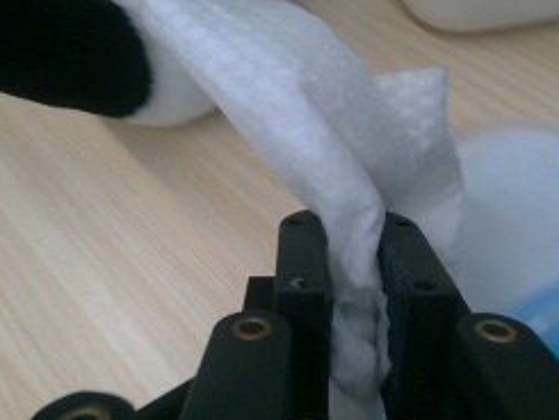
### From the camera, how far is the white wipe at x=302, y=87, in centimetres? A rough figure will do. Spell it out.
nine centimetres

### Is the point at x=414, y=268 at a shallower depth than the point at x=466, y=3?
yes

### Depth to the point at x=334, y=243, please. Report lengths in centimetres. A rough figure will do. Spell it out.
nine centimetres

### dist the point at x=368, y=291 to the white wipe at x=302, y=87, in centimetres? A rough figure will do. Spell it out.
four centimetres

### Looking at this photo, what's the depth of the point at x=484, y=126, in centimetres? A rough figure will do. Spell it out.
twenty-one centimetres

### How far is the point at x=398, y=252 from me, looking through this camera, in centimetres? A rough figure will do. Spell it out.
nine centimetres

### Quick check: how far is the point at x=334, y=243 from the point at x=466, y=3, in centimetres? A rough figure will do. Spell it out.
fifteen centimetres

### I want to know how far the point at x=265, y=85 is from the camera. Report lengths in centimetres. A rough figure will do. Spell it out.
nine centimetres

